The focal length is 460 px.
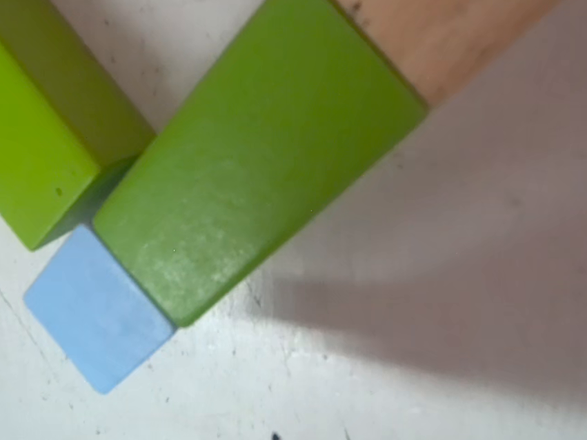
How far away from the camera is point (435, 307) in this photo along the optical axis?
0.381 ft

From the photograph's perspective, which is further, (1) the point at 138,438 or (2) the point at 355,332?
(1) the point at 138,438

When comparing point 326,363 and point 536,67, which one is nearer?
point 536,67

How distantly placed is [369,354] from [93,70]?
9.6cm

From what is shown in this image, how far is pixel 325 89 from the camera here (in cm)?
7.7

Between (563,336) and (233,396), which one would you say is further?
(233,396)

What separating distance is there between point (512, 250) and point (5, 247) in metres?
0.144

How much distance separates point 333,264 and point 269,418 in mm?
51

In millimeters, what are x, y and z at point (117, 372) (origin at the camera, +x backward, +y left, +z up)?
(-109, 43, -35)

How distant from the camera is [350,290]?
0.393ft

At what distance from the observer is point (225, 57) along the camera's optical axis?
7.9 centimetres

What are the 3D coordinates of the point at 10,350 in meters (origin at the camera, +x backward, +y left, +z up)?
(-0.155, 0.103, -0.044)

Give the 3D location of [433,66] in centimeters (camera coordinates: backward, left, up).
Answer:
(-7.4, -2.0, 2.2)

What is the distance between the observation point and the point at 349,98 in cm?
7.7

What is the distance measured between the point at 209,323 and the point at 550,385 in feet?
0.273

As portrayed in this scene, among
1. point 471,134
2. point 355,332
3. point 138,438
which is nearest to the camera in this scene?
point 471,134

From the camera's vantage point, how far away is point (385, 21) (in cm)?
7.2

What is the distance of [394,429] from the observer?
5.08 inches

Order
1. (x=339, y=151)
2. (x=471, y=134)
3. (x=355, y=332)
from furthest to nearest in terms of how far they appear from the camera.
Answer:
(x=355, y=332), (x=471, y=134), (x=339, y=151)

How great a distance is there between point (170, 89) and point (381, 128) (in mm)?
58

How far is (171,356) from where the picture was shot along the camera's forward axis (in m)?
0.139

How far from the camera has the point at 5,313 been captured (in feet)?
0.490

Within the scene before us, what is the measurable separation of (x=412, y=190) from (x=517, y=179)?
20mm
